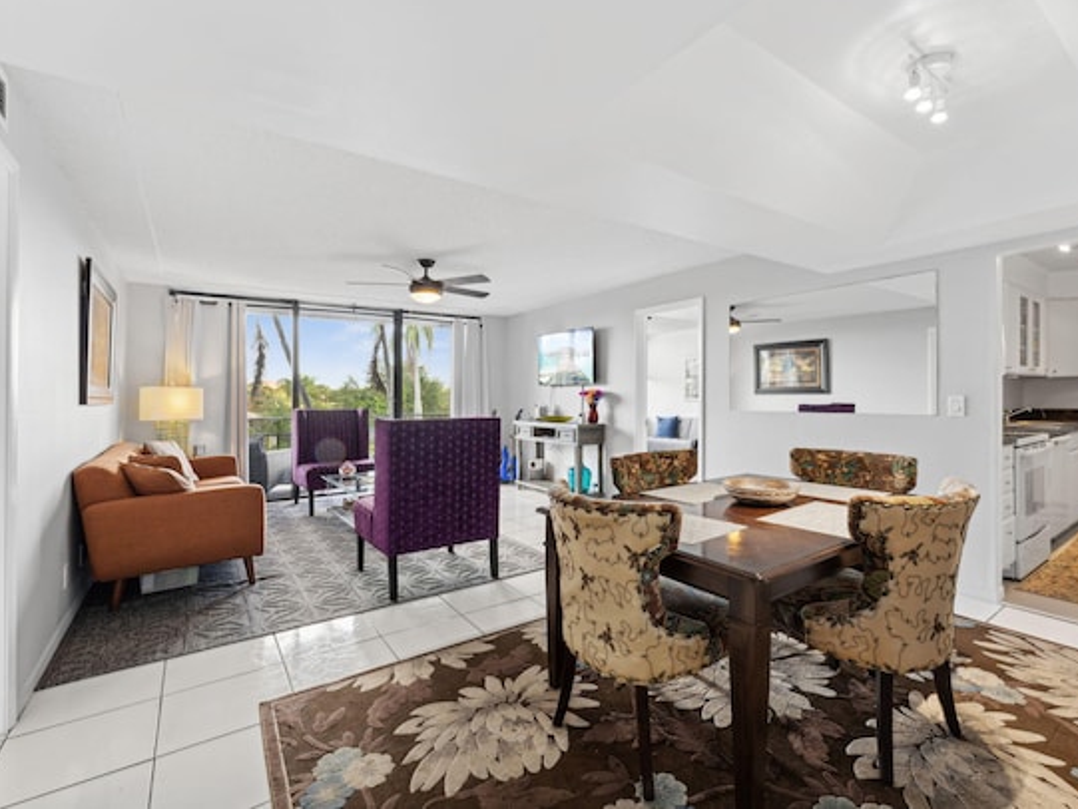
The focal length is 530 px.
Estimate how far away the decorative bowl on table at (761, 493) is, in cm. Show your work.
Endpoints: (724, 488), (799, 494)
Physical span ≈ 31.8 cm
Span in the image = √((799 - 724)² + (494 - 488)²) = 75 px
Depth = focal length · physical span / span in the image = 530 · 31.8 / 75 = 224.7 cm
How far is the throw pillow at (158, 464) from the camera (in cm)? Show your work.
Endpoints: (129, 456), (181, 467)
Physical span ≈ 36.3 cm
Span in the image = √((181 - 129)² + (467 - 456)²) = 53 px
Depth = focal length · physical span / span in the image = 530 · 36.3 / 53 = 363.0 cm
